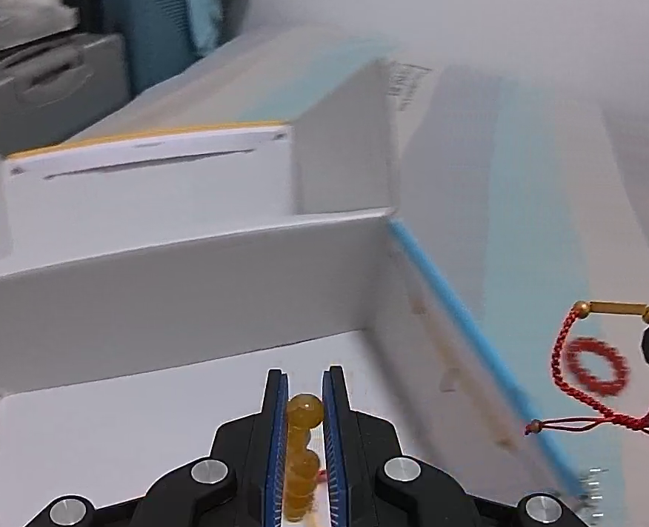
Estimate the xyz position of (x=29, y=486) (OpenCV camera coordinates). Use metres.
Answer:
(-0.210, 0.159, 0.247)

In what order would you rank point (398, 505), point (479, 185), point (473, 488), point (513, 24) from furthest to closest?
point (513, 24) → point (479, 185) → point (473, 488) → point (398, 505)

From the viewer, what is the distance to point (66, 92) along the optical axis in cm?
74.3

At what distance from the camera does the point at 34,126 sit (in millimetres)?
688

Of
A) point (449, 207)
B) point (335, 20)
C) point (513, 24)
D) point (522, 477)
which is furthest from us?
point (335, 20)

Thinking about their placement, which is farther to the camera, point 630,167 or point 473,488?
point 630,167

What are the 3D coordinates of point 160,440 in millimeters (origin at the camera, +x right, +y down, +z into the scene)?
(-117, 127, 296)

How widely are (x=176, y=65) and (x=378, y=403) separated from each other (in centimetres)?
102.5

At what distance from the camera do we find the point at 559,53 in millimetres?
1046

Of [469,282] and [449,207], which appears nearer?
[469,282]

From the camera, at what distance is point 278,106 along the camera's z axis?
0.84 metres

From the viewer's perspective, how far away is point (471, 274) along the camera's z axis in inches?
19.16

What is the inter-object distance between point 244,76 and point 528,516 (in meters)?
1.02

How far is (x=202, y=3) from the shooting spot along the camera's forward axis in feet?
3.42

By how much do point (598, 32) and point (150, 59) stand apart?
1176 millimetres

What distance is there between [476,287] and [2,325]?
44.0 cm

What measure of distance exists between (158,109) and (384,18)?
74.1 centimetres

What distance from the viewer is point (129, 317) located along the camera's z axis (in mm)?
298

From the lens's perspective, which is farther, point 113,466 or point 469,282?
point 469,282

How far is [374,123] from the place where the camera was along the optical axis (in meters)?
0.34

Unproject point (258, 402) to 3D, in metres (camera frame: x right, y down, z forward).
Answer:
(-0.049, 0.105, 0.332)

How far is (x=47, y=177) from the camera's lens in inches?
17.04

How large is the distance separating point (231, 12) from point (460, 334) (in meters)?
1.36
